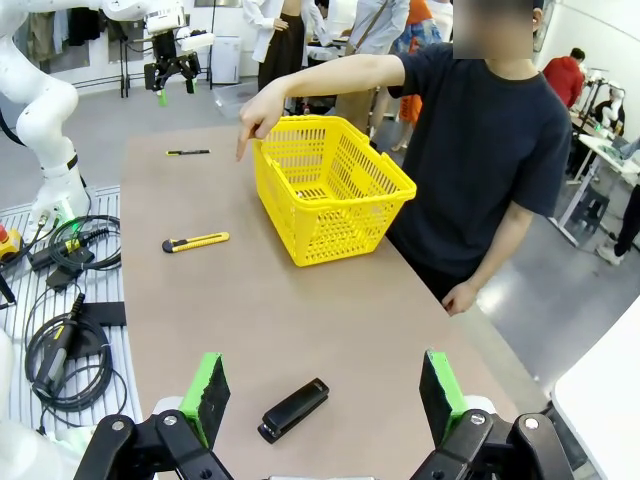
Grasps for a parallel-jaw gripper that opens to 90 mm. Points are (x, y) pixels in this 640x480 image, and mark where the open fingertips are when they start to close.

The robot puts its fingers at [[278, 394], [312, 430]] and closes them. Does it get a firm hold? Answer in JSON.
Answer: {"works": true}

